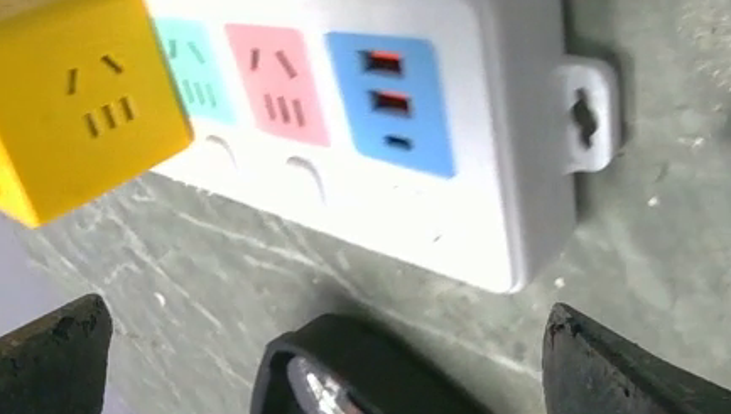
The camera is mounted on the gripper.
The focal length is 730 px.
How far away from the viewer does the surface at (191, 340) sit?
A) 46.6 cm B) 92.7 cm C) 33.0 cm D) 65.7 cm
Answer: A
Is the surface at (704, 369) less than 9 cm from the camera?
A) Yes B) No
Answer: B
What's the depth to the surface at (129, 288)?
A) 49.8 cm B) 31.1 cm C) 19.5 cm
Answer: A
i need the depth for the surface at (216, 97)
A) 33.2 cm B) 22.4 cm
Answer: B
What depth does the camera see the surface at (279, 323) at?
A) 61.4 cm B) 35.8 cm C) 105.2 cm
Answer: B
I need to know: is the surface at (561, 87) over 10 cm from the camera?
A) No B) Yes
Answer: B
